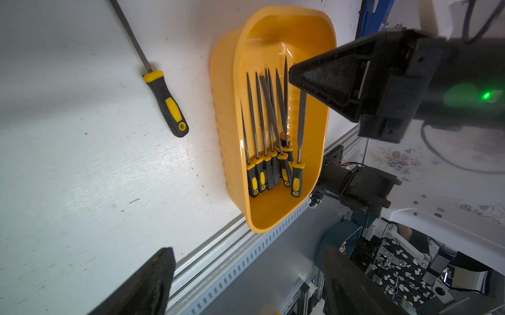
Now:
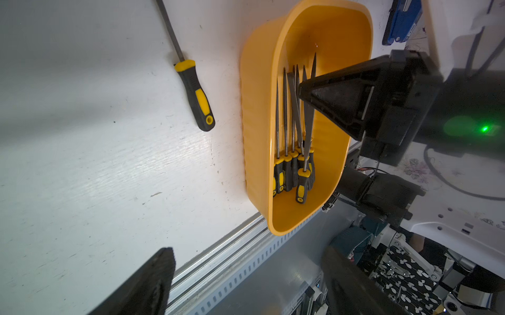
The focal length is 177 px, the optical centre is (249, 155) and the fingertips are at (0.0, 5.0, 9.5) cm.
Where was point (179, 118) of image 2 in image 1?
[153, 126]
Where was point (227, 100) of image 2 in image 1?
[200, 106]
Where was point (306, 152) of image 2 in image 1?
[285, 151]
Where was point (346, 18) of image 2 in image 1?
[308, 24]
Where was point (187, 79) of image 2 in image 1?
[156, 89]
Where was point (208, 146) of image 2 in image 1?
[184, 151]
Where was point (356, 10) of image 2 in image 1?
[316, 16]
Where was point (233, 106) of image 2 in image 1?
[207, 111]
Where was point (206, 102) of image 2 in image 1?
[178, 109]
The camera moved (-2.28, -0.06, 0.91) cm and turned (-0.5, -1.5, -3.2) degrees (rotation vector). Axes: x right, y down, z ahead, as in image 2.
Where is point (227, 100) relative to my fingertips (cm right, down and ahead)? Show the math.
In image 1: (200, 106)
Lens distortion: small
With the camera's turn undone = (200, 106) rotated by (0.5, 1.5, 3.2) degrees = (208, 102)
Disparity in x = 208 - 227 = -19 px
Pixels from centre = 208 - 249 = -41 px
Depth = (focal length * move right - pixels from centre * move ahead) / disparity = (177 * (-2.28) - (-41) * 0.91) / (-19) = (-403.56 - (-37.31)) / (-19) = -366.25 / (-19) = 19.3 cm
Right of the camera ≈ -2.5 cm
Down from the camera ≈ -5.6 cm
From the fingertips = (right, down, depth) - fingertips = (-2.5, -5.6, 19.3) - (0.0, 5.0, 9.5) = (-2.5, -10.6, 9.8) cm
Between the fingers? no
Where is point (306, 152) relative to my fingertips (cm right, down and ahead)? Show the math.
In image 1: (285, 151)
Lens distortion: small
With the camera's turn undone = (285, 151) rotated by (0.5, 1.5, 3.2) degrees = (290, 152)
Disparity in x = 290 - 306 = -16 px
Pixels from centre = 290 - 249 = 41 px
Depth = (focal length * move right - pixels from centre * move ahead) / disparity = (177 * (-2.28) - 41 * 0.91) / (-16) = (-403.56 - 37.31) / (-16) = -440.87 / (-16) = 27.6 cm
Right of the camera = (x - centre x) * depth / focal length = (306 - 249) * 27.6 / 177 = 8.9 cm
Down from the camera = (y - centre y) * depth / focal length = (152 - 155) * 27.6 / 177 = -0.5 cm
From the fingertips = (right, down, depth) - fingertips = (8.9, -0.5, 27.6) - (0.0, 5.0, 9.5) = (8.9, -5.5, 18.1) cm
Between the fingers? no
